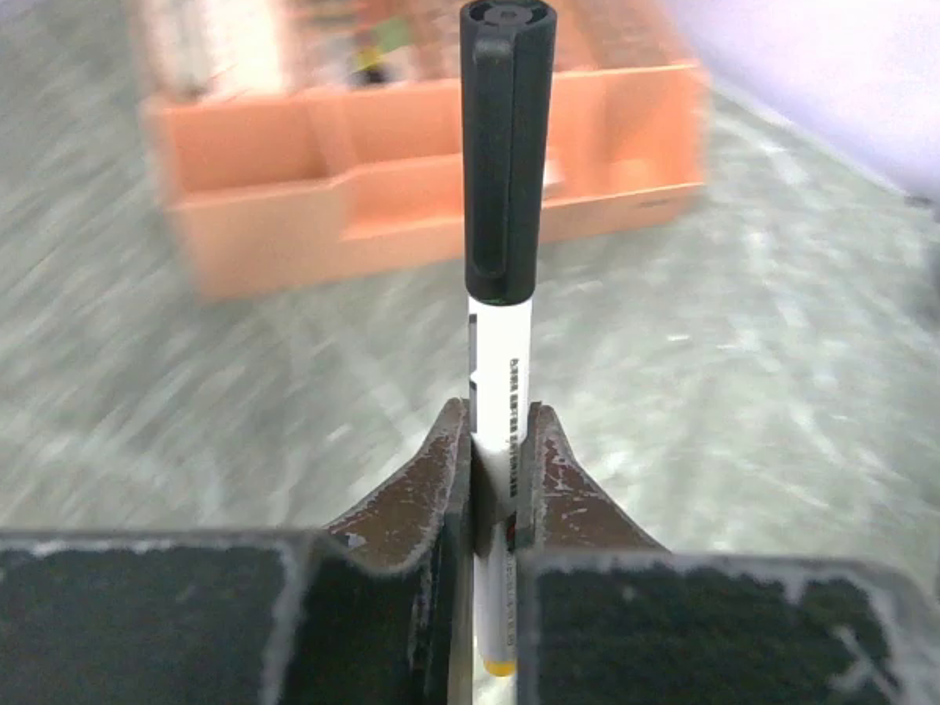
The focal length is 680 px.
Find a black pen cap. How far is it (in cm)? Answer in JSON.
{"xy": [509, 21], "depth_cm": 8.3}
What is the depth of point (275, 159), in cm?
38.6
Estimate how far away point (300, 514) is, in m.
0.34
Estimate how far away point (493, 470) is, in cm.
11.2
